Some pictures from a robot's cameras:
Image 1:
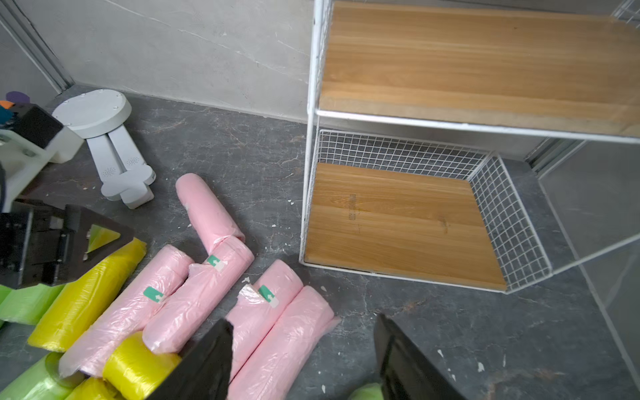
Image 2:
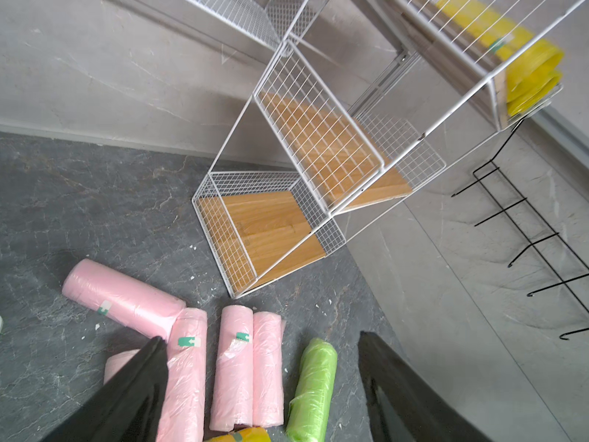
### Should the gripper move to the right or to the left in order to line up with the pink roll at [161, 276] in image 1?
left

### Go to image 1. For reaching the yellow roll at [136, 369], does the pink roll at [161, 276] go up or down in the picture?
down

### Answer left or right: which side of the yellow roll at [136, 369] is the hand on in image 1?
right

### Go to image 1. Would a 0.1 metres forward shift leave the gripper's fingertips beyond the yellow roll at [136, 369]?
yes

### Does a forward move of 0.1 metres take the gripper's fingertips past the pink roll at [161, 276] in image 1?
no

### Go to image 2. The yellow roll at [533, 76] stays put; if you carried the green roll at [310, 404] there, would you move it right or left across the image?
right

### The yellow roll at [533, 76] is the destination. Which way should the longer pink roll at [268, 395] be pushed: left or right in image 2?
right

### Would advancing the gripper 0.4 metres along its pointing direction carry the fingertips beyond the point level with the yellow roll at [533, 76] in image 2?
yes

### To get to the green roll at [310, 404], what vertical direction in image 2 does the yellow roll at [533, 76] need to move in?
down

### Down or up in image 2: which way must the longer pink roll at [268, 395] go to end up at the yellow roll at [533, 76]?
up

